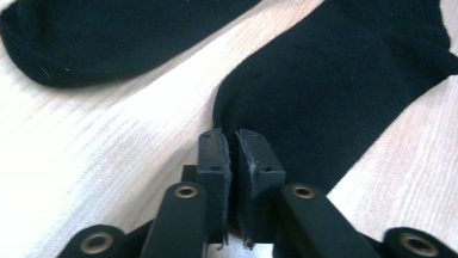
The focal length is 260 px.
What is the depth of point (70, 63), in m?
0.116
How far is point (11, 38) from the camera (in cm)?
11.2
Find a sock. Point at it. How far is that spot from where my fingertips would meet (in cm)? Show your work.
Where the fingertips would meet: at (227, 160), depth ~ 11.4 cm
Sock: at (321, 88), depth ~ 12.4 cm
Forward = object depth - fingertip depth = 12.4 - 11.4 = 1.0 cm
Right of the fingertips ~ 4.6 cm
Down from the fingertips ~ -3.4 cm
Straight-line distance = sqrt(forward**2 + right**2 + down**2) = sqrt(1.0**2 + 4.6**2 + (-3.4)**2) = 5.8 cm
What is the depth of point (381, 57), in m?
0.153
